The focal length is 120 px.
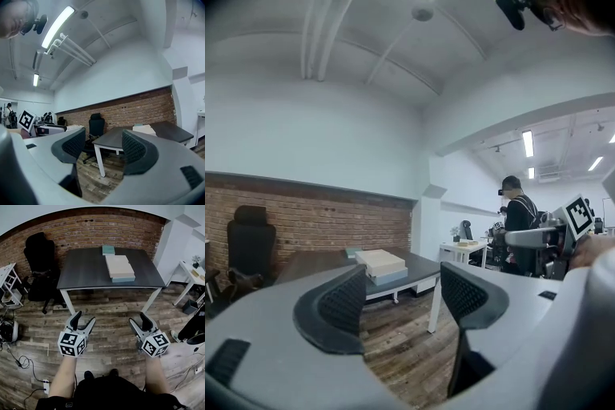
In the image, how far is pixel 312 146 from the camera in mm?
913

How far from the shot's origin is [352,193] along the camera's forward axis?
1.29m

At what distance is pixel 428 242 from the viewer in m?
1.70

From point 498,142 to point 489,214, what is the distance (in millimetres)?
2422

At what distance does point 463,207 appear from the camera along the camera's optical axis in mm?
2736

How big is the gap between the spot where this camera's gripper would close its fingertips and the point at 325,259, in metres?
1.11

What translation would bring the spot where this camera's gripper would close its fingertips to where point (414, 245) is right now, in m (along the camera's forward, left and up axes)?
(1.565, -0.062, -0.526)

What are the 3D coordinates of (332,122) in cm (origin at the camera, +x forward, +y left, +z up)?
(102.8, 84.0, 90.9)

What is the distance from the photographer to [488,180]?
384.9 centimetres

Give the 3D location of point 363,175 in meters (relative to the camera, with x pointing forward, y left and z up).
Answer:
(1.243, 0.511, 0.330)

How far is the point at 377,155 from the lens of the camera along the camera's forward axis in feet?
4.47

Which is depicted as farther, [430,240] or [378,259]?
[430,240]

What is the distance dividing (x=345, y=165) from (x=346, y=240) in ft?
2.67

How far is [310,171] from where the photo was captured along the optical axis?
906 mm

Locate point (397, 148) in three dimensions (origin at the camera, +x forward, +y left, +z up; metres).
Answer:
(1.558, 0.166, 0.777)

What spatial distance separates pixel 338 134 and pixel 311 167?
1.564ft

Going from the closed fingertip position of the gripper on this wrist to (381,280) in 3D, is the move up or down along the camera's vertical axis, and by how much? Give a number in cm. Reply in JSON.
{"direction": "down", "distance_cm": 39.2}

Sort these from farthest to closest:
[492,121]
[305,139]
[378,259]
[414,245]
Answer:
[414,245] → [492,121] → [305,139] → [378,259]

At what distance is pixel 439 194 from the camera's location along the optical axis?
1.85 metres

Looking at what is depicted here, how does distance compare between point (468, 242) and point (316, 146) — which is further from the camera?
point (468, 242)

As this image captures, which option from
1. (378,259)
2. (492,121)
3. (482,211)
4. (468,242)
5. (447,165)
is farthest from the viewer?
(482,211)

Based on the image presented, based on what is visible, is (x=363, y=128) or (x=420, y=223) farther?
(x=420, y=223)

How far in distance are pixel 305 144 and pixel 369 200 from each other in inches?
36.21

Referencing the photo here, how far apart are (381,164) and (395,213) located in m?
0.67

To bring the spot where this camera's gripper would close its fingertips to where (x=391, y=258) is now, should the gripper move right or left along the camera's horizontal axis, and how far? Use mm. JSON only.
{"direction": "left", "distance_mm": 126}

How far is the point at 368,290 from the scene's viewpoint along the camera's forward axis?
55.1cm

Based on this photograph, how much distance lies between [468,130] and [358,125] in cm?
134.8
